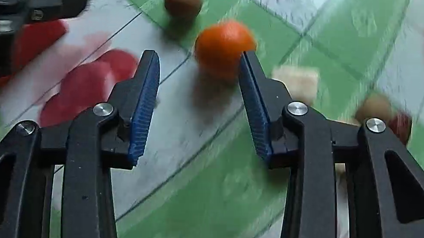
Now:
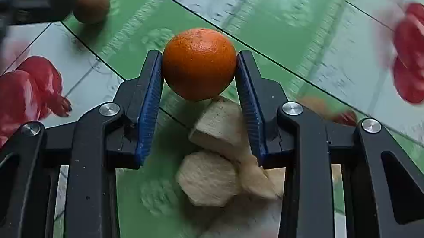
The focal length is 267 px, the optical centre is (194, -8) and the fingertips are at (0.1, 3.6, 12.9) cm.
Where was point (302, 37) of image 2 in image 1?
[369, 47]
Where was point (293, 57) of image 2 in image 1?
[361, 64]
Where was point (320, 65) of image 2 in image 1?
[382, 72]
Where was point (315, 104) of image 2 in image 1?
[376, 107]
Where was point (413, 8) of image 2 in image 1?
out of view
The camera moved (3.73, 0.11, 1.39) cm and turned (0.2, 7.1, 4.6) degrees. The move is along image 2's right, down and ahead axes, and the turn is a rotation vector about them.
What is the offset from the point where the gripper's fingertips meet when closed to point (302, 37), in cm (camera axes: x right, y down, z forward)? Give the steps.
In image 1: (369, 47)
Lens distortion: too large to triangulate
Depth by eye: about 15.6 cm
Right of the camera: about 6.8 cm
Down from the camera: about 2.9 cm
Offset = (right, down, depth) - fingertips = (6.8, 2.9, 15.6) - (0.1, 3.6, 12.9) = (6.7, -0.7, 2.7) cm
If I closed now, would that point be between the fingertips? no
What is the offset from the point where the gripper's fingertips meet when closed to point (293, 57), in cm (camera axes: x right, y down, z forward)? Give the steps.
In image 1: (361, 64)
Lens distortion: too large to triangulate
Depth by eye: about 14.9 cm
Right of the camera: about 5.9 cm
Down from the camera: about 3.9 cm
Offset = (right, down, depth) - fingertips = (5.9, 3.9, 14.9) - (0.1, 3.6, 12.9) = (5.8, 0.3, 2.0) cm
If I closed now, would that point be between the fingertips? no
